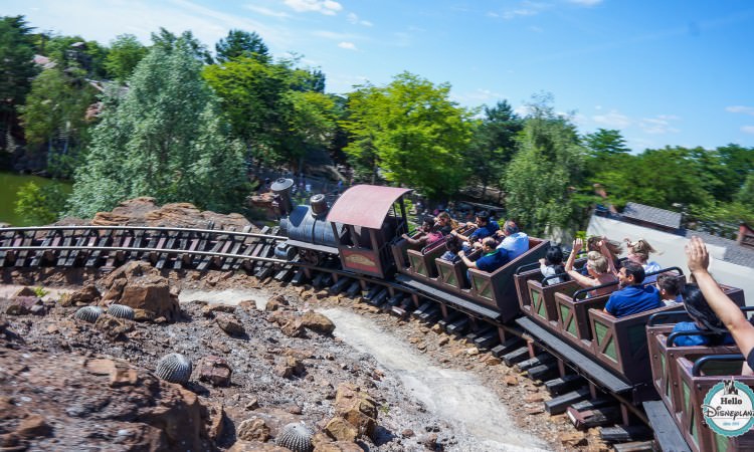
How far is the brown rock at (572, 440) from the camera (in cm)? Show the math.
Edges: (559, 440), (586, 438)
Actual span ≈ 38.4 cm
Span in pixels = √((586 - 559)² + (440 - 438)²) = 27 px
Focal length ≈ 560 px
Depth = focal length · actual span / span in pixels = 560 · 38.4 / 27 = 796.4 cm
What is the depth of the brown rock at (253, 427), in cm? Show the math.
Edges: (236, 429), (270, 429)
Actual span ≈ 38.2 cm
Span in pixels = 270 - 236 = 34 px
Depth = focal length · actual span / span in pixels = 560 · 38.2 / 34 = 629.2 cm
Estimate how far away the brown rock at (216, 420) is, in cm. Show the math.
Edges: (218, 404), (214, 439)
Actual span ≈ 38.4 cm
Span in pixels = √((218 - 214)² + (439 - 404)²) = 35 px
Depth = focal length · actual span / span in pixels = 560 · 38.4 / 35 = 614.4 cm
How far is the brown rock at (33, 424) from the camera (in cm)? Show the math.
Edges: (15, 431), (51, 427)
Actual span ≈ 28.6 cm
Span in pixels = √((51 - 15)² + (431 - 427)²) = 36 px
Depth = focal length · actual span / span in pixels = 560 · 28.6 / 36 = 444.9 cm
